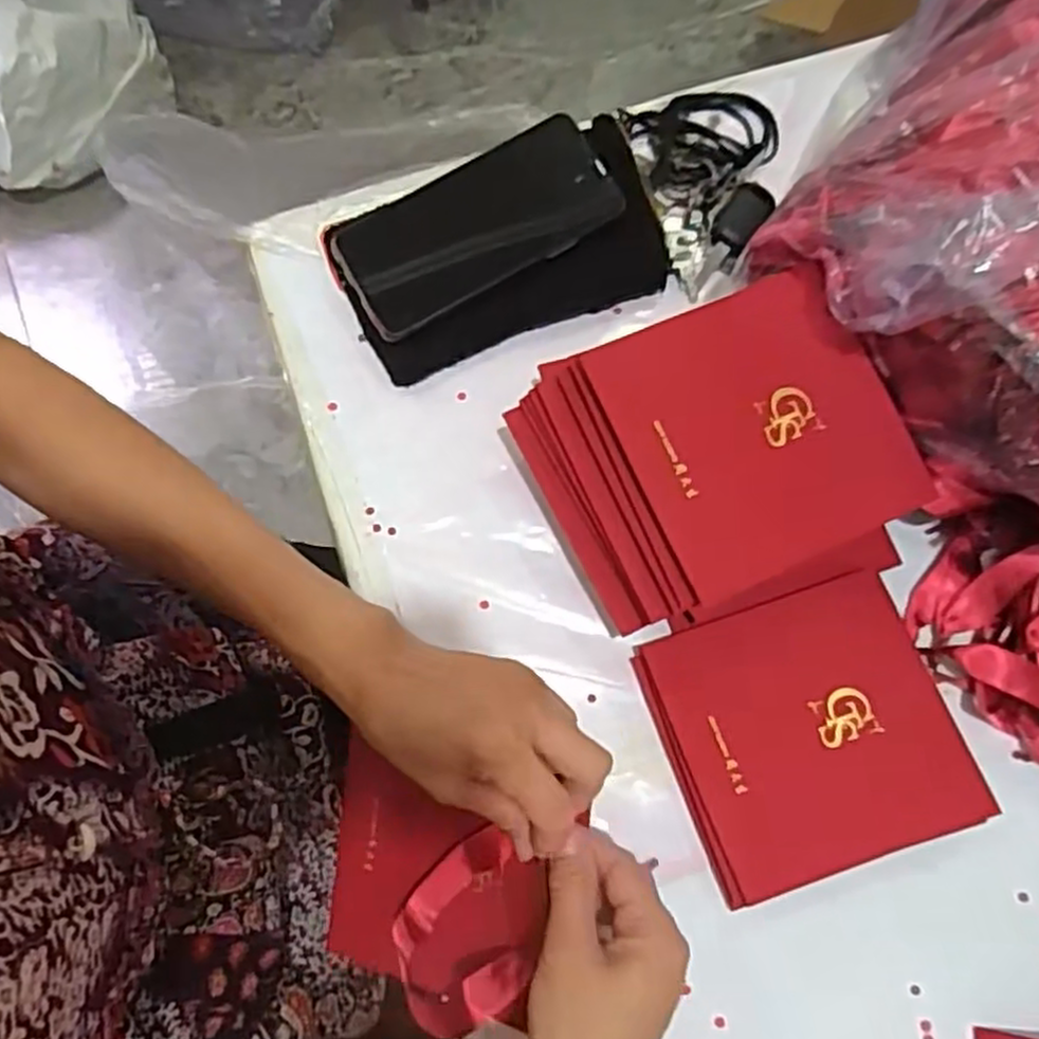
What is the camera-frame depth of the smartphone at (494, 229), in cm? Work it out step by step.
Edge pixels: (354, 290), (598, 160)
Actual size parallel to the image plane ≈ 16.8 cm
Size in pixels = sqrt((598 - 354)^2 + (290 - 160)^2) = 276 px
Focal length ≈ 790 px
Distance = focal length * actual size / size in pixels = 790 * 16.8 / 276 = 48.1 cm
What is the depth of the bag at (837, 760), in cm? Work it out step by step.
Edge pixels: (678, 786), (938, 690)
Actual size parallel to the image plane ≈ 14.9 cm
Size in pixels = sqrt((938 - 678)^2 + (786 - 690)^2) = 277 px
Distance = focal length * actual size / size in pixels = 790 * 14.9 / 277 = 42.5 cm
